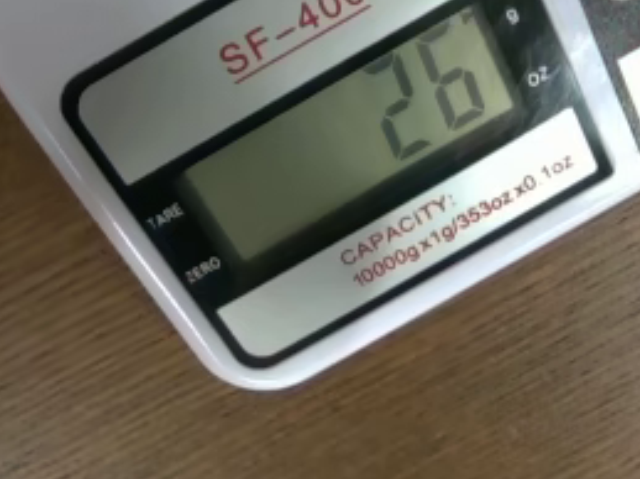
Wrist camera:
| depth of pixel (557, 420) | 161 mm |
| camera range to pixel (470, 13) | 115 mm |
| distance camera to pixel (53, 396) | 149 mm |
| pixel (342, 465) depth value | 159 mm |
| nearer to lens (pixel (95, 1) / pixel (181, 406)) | pixel (95, 1) |
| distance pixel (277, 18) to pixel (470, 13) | 28 mm |
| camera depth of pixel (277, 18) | 111 mm |
